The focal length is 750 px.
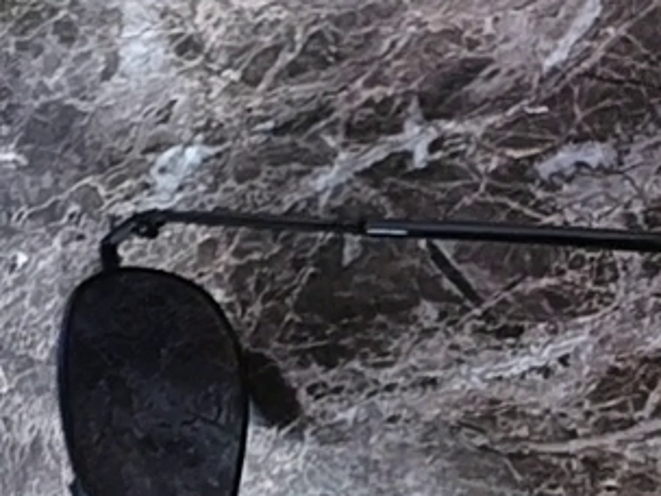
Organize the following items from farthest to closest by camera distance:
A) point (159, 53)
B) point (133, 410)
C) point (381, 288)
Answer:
point (159, 53) → point (381, 288) → point (133, 410)

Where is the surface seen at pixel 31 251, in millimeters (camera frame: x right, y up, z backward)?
(-79, -1, -186)

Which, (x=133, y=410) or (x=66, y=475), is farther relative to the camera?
(x=66, y=475)

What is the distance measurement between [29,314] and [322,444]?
0.290 feet

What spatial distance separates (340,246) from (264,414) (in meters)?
0.040

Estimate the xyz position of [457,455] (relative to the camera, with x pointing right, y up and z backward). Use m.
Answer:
(0.025, -0.041, -0.143)

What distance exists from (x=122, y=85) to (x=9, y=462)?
0.109m

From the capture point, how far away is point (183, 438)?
0.431ft

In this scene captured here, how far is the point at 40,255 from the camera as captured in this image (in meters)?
0.185

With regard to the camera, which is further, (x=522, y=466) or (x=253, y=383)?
(x=253, y=383)

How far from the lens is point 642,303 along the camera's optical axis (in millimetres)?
129

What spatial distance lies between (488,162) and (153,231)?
0.079m

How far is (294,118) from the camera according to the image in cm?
15.7

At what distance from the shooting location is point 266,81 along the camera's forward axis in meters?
0.159

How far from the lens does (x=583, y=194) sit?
133 mm

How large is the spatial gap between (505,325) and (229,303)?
0.060 m

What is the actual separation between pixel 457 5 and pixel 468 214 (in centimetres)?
4.2

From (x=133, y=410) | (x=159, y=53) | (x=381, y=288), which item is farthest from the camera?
(x=159, y=53)

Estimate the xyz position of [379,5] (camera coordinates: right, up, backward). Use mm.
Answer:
(11, 50, -149)

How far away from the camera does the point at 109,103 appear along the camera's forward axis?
6.94 inches

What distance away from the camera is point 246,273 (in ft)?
0.528

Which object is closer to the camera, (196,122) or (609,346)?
(609,346)

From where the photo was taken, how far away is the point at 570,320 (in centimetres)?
13.4
